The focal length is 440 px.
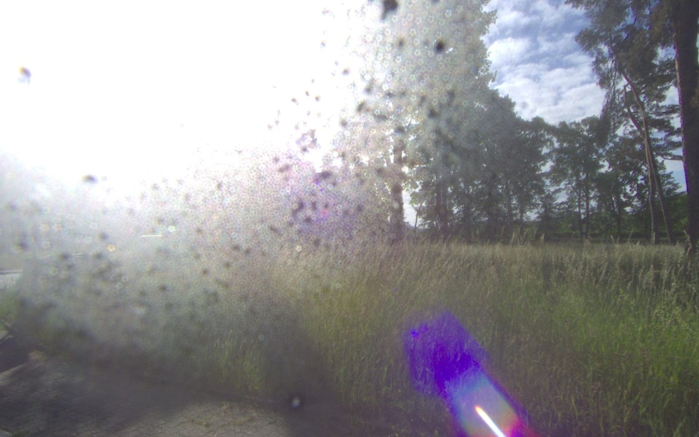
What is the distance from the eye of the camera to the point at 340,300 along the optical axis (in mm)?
4609

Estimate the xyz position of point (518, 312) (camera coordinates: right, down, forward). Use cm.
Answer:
(158, 84, 403)

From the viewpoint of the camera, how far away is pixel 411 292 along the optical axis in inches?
173

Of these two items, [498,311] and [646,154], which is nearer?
[498,311]

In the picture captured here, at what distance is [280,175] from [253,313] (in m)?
18.4

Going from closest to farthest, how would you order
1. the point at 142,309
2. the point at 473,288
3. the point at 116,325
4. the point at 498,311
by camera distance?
the point at 498,311 < the point at 473,288 < the point at 116,325 < the point at 142,309

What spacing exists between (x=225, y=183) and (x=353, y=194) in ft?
24.3

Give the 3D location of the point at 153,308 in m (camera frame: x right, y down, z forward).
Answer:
(-2.64, 1.17, 5.96)

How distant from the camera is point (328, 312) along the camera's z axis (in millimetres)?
5160

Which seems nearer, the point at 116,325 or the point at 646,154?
the point at 116,325

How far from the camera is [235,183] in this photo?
25.2 metres

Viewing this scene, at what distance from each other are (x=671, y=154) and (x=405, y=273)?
53792 mm

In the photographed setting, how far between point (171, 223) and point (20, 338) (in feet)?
157

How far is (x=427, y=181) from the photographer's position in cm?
2094

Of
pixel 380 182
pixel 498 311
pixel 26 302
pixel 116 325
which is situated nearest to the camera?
pixel 498 311

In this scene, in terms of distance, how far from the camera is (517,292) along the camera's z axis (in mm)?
4043

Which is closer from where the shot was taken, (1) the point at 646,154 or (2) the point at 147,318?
(2) the point at 147,318

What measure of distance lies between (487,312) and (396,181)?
16.1 m

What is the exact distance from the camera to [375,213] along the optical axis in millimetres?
22950

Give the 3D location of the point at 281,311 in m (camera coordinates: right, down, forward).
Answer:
(-0.72, 0.95, 4.66)

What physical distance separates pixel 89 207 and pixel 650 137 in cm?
5818

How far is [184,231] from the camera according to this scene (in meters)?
53.6

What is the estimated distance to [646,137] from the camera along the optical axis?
42.3 metres
